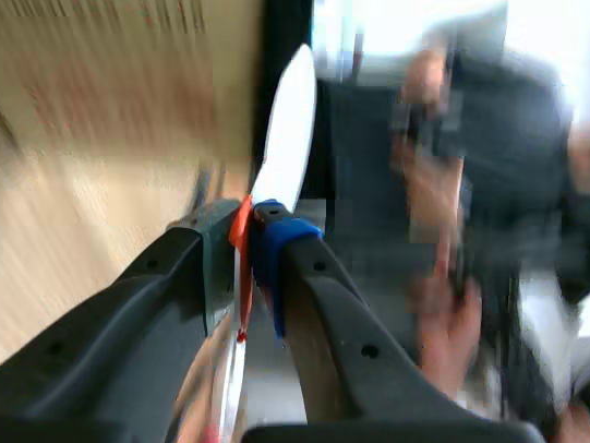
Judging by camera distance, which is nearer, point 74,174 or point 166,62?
point 166,62

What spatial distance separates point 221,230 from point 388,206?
751 mm

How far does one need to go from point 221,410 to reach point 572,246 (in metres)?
0.70

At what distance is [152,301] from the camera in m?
0.08

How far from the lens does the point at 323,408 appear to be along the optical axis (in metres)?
0.07

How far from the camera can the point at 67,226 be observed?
0.701 feet

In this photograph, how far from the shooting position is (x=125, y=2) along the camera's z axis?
0.381ft

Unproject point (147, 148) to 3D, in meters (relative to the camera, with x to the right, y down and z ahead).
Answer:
(-0.056, -0.028, 0.162)

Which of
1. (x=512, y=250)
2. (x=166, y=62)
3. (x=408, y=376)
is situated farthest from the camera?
(x=512, y=250)

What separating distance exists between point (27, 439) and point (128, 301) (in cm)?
3.3

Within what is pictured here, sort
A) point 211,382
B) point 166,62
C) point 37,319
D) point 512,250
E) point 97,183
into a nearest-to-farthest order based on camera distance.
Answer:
point 166,62 < point 37,319 < point 97,183 < point 211,382 < point 512,250

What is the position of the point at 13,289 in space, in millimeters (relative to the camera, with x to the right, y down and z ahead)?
(-120, 29, 180)

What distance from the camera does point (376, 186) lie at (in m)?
0.83

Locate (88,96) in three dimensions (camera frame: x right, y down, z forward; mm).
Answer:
(-71, -43, 144)

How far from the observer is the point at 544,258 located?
2.621 ft

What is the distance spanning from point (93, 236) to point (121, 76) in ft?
0.43

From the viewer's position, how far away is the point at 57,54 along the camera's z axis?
13.2 centimetres

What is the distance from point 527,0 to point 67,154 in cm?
270.1

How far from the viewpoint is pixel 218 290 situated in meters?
0.11

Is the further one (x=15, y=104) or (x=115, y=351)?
(x=15, y=104)

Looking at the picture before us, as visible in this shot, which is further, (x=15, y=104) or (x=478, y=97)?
(x=478, y=97)

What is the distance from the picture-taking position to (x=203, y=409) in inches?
21.51

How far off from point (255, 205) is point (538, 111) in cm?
96.5
